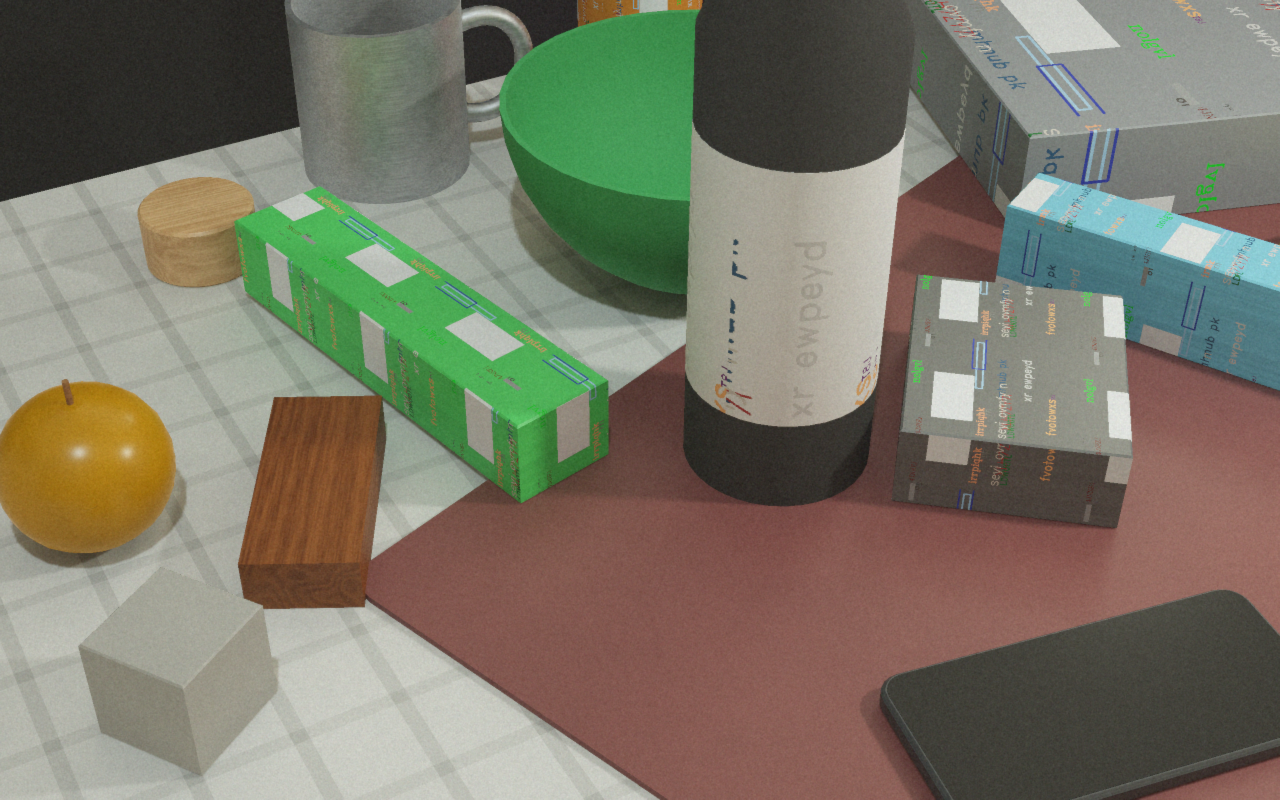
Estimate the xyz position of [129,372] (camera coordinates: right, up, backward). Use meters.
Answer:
(-0.221, 0.012, -0.760)

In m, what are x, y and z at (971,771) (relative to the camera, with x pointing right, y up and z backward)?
(0.108, -0.121, -0.572)

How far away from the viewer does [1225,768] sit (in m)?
0.58

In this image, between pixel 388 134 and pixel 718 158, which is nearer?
pixel 718 158

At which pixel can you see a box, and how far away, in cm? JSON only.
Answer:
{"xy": [426, 342], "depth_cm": 70.8}

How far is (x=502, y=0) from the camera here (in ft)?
3.85

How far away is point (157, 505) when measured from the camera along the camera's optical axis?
2.150 feet

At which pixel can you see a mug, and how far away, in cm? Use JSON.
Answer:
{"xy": [388, 93], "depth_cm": 83.7}

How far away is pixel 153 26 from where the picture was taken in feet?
3.48

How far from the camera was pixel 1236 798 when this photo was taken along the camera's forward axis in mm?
575

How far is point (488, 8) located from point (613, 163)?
99 mm

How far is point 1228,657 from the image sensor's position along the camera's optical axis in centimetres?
61.4

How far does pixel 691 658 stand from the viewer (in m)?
0.62

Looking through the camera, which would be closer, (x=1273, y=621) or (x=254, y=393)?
(x=1273, y=621)

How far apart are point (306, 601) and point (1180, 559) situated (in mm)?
329

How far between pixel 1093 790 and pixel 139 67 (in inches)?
29.58

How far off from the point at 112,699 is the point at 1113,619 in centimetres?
34.8

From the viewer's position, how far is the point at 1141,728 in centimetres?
58.7
